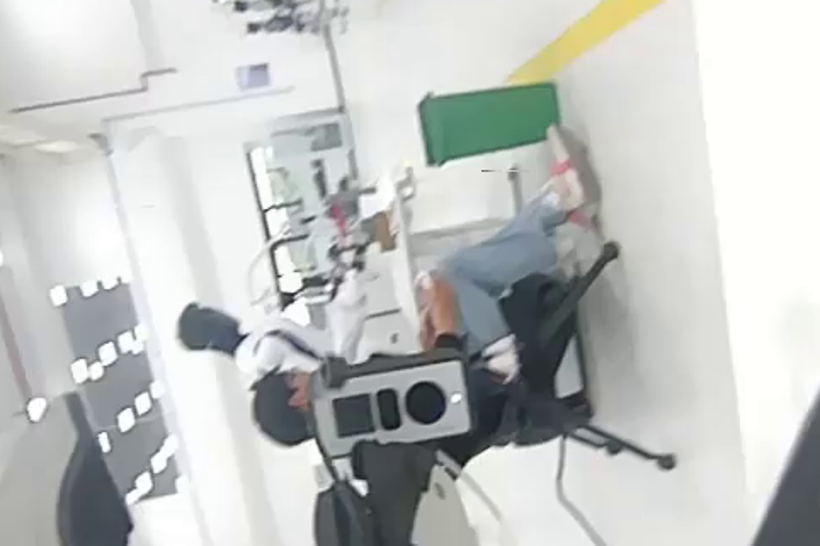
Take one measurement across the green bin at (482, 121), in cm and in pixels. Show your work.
True span ~ 47.8 cm
Edges: (422, 131), (557, 115)
Span in the image = sqrt((557 - 422)**2 + (131 - 115)**2) = 136 px
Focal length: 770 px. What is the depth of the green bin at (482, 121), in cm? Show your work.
Depth = focal length * true span / span in the image = 770 * 47.8 / 136 = 270.6 cm
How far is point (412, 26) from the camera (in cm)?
462.1
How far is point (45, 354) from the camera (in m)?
6.853
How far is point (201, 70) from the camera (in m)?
6.565
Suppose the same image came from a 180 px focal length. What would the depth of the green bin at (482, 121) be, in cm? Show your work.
Depth = focal length * true span / span in the image = 180 * 47.8 / 136 = 63.3 cm
